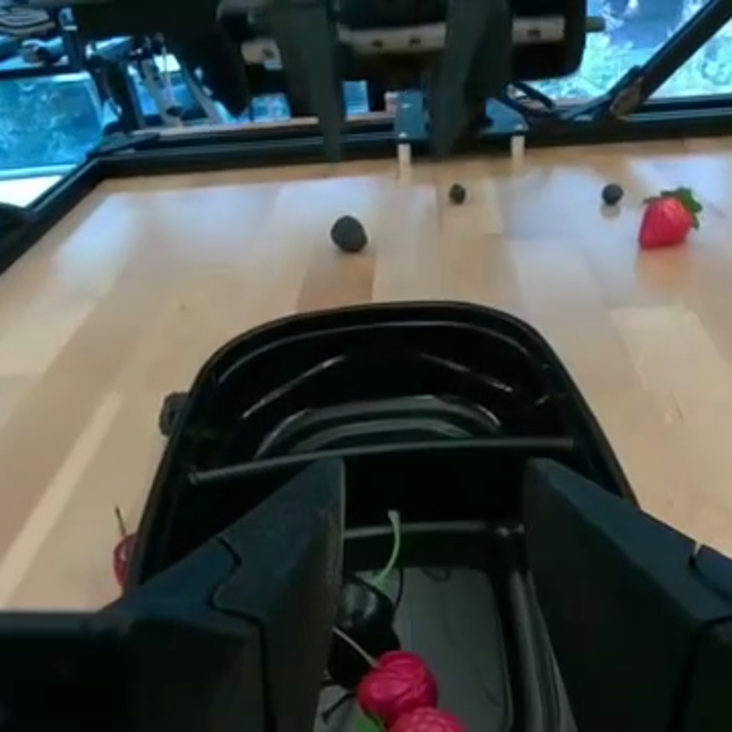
| the strawberry at pixel (672, 210) width estimate (inches) | 1.3 |
